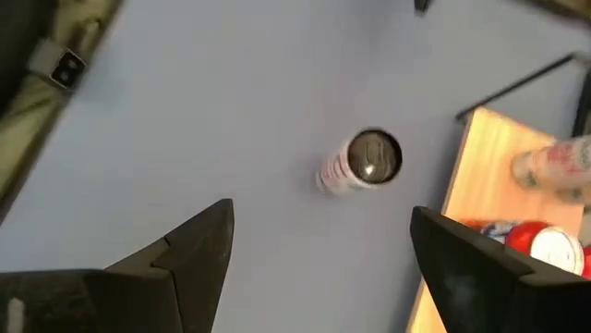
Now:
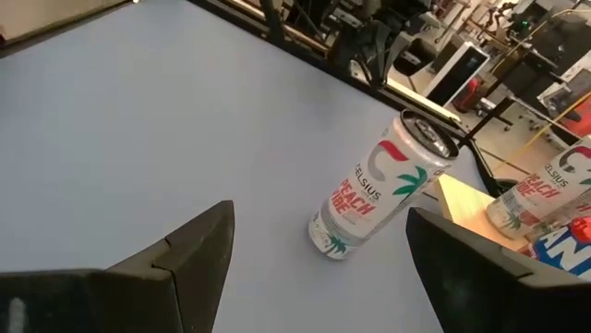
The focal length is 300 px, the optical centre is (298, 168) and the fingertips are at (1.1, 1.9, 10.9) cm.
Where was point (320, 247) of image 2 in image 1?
[327, 186]
